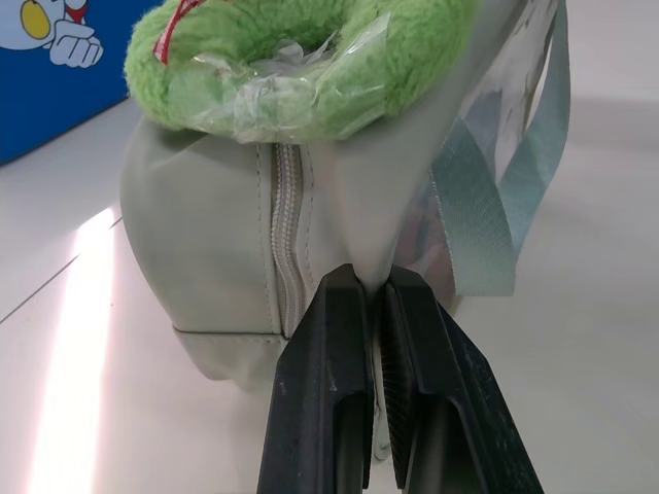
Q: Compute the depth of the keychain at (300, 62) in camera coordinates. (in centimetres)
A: About 9.0 cm from the camera.
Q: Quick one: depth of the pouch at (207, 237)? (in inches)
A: It's about 4.2 in away.
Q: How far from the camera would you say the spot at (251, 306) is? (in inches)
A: About 4.8 in.
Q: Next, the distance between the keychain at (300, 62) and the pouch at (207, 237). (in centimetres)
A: 4.9 cm
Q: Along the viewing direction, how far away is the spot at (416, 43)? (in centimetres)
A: Estimated at 7.0 cm.
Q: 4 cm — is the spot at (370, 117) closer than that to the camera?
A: nope
